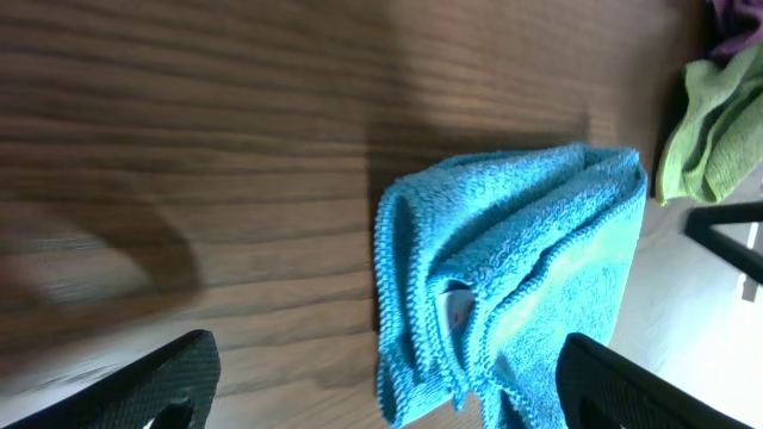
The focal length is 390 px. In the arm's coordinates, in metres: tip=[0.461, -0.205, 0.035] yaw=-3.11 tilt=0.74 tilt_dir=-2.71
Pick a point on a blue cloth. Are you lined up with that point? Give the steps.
Blue cloth: pixel (509, 225)
Where the gripper would land, going straight down: (297, 298)
Offset right in the picture ≈ 0.072 m
Offset up in the picture ≈ 0.021 m
Picture right, in the arm's axes = (cos(yaw), sin(yaw)) = (cos(-3.11), sin(-3.11)) = (-1.000, -0.032)
Picture up, in the arm's axes = (-sin(yaw), cos(yaw)) = (0.032, -1.000)
Move = offset right × picture right + offset up × picture up = 0.072 × (-1.000, -0.032) + 0.021 × (0.032, -1.000) = (-0.071, -0.023) m
Target = tip + move = (0.461, -0.205) + (-0.071, -0.023) = (0.390, -0.228) m
Distance to move = √((-0.071)² + (-0.023)²) = 0.075 m
Lined up (within 0.02 m)? 0.075 ≥ 0.02, so no
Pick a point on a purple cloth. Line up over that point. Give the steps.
Purple cloth: pixel (737, 19)
Where the gripper would land, going straight down: (297, 298)
Offset right in the picture ≈ 0.384 m
Offset up in the picture ≈ 0.154 m
Picture right, in the arm's axes = (cos(yaw), sin(yaw)) = (cos(-3.11), sin(-3.11)) = (-1.000, -0.032)
Picture up, in the arm's axes = (-sin(yaw), cos(yaw)) = (0.032, -1.000)
Move = offset right × picture right + offset up × picture up = 0.384 × (-1.000, -0.032) + 0.154 × (0.032, -1.000) = (-0.379, -0.166) m
Target = tip + move = (0.461, -0.205) + (-0.379, -0.166) = (0.082, -0.371) m
Distance to move = √((-0.379)² + (-0.166)²) = 0.414 m
Lined up before the move (within 0.02 m)? 0.414 ≥ 0.02, so no
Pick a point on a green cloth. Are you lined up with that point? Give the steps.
Green cloth: pixel (713, 149)
Where the gripper would land, going straight down: (297, 298)
Offset right in the picture ≈ 0.385 m
Offset up in the picture ≈ 0.049 m
Picture right, in the arm's axes = (cos(yaw), sin(yaw)) = (cos(-3.11), sin(-3.11)) = (-1.000, -0.032)
Picture up, in the arm's axes = (-sin(yaw), cos(yaw)) = (0.032, -1.000)
Move = offset right × picture right + offset up × picture up = 0.385 × (-1.000, -0.032) + 0.049 × (0.032, -1.000) = (-0.383, -0.061) m
Target = tip + move = (0.461, -0.205) + (-0.383, -0.061) = (0.078, -0.266) m
Distance to move = √((-0.383)² + (-0.061)²) = 0.388 m
Lined up (within 0.02 m)? 0.388 ≥ 0.02, so no
